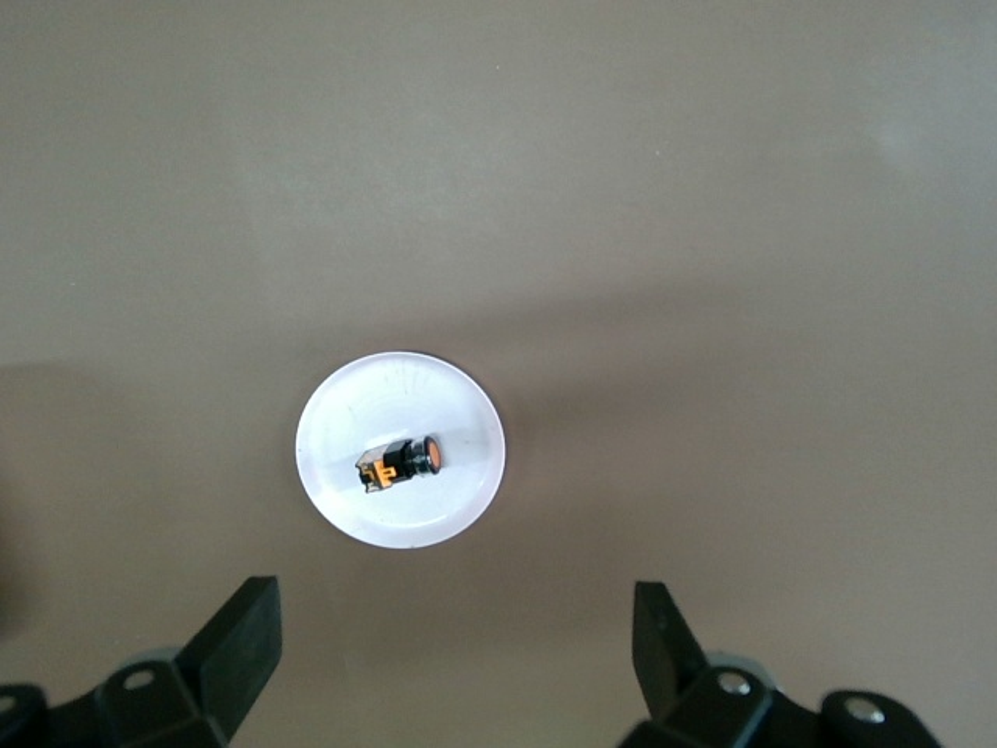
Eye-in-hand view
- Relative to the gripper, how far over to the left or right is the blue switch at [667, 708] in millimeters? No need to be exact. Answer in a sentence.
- I'd need a view that shows the blue switch, and this one doesn't.
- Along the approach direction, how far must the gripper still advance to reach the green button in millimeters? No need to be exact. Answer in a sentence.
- I don't see the green button anywhere in the frame.
- Locate a switch and estimate the distance from the camera (millimeters).
- [401, 462], 518 mm
